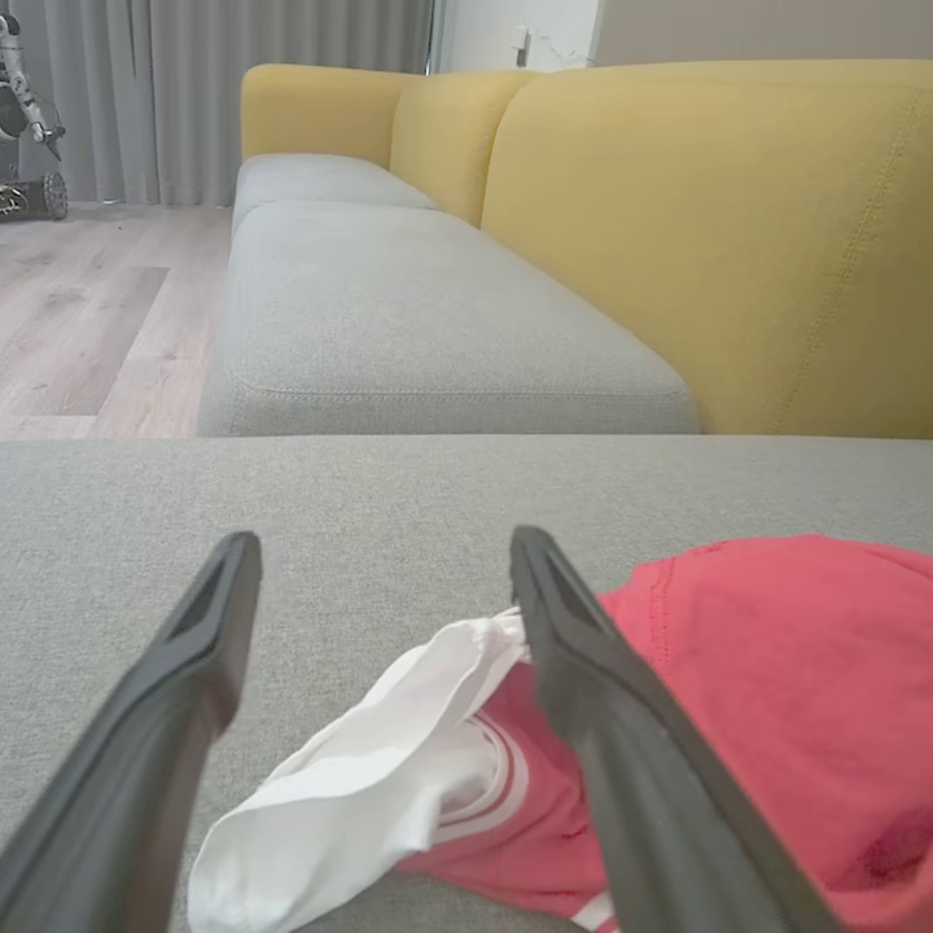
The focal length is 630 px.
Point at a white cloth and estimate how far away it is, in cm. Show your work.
Position in the image: (401, 762)
Edge pixels: (319, 731), (426, 849)
Size in pixels = √((426 − 319)² + (849 − 731)²) = 159 px
True size ≈ 4.8 cm
Distance from the camera = focal length × true size ÷ size in pixels = 630 × 4.8 ÷ 159 = 19.0 cm
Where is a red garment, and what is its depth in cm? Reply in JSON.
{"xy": [925, 740], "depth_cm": 18.8}
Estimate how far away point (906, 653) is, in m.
0.201
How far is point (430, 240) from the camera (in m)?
1.163
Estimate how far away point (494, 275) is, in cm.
96.2
